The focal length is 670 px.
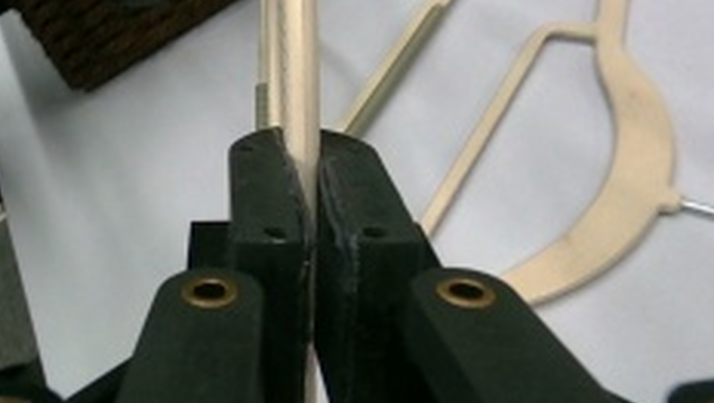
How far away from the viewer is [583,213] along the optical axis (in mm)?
251

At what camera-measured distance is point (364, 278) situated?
7.9 centimetres

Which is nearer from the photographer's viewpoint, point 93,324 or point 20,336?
point 93,324

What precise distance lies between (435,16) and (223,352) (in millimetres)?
294

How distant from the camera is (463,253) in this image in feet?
0.830

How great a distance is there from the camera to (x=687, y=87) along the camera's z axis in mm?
274

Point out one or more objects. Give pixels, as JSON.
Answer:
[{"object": "raised hanger", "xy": [290, 7]}]

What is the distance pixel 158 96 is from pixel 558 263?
225 mm

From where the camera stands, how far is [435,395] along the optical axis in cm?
6.7

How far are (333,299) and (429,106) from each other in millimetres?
227

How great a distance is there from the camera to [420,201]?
0.272 m

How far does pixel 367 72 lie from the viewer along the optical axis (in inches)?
12.75

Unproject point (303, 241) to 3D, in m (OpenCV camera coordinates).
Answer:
(-0.007, 0.005, 0.080)

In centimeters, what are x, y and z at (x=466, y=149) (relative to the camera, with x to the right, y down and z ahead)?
(4.2, -2.2, 27.9)

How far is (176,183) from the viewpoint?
0.312 meters

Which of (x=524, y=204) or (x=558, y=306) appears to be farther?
(x=524, y=204)

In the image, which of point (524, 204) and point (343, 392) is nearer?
point (343, 392)

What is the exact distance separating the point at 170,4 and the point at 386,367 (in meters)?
0.326
